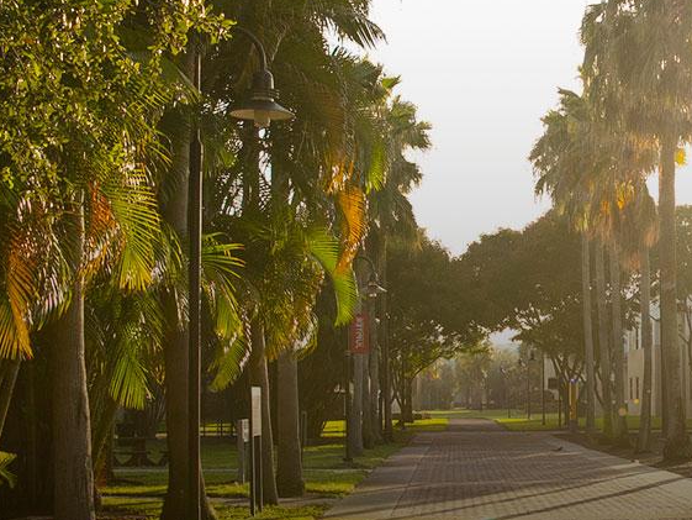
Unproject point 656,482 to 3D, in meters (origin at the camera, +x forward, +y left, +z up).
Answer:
(28.22, -5.76, -4.18)

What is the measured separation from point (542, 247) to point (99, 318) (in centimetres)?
4656

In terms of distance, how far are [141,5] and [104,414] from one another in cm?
1242

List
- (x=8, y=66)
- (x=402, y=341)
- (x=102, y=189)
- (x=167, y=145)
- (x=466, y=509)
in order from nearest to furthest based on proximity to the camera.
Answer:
(x=8, y=66) → (x=102, y=189) → (x=167, y=145) → (x=466, y=509) → (x=402, y=341)

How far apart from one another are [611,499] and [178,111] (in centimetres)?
1115

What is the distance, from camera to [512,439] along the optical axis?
196ft

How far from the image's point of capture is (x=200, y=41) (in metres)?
16.0

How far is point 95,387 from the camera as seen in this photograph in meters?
20.5

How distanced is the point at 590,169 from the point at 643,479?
40.8 ft

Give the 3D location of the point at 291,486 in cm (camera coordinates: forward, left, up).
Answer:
(2599, 82, -371)

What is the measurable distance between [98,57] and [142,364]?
416 inches

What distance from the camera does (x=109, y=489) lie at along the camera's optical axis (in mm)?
28654

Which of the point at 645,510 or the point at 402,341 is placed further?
the point at 402,341

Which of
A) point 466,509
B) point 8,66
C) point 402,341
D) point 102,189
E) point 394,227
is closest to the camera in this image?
point 8,66

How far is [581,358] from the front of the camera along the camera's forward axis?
7091cm

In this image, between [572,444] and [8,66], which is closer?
[8,66]

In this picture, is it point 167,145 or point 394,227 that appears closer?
point 167,145

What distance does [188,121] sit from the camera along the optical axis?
16180 mm

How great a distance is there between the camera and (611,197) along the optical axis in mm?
39704

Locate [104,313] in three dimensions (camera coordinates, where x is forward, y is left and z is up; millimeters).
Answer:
(18993, 2738, -616)

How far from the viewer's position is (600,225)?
4172 centimetres

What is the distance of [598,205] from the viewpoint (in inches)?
1599

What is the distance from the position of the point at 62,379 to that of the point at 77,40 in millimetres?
4659
